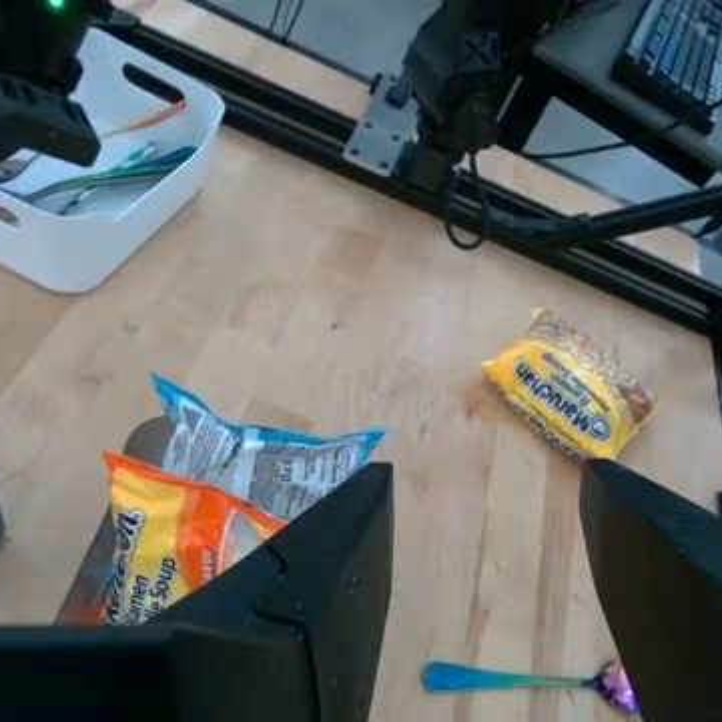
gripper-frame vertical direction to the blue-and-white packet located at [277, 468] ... down
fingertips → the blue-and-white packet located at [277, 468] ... 226 mm
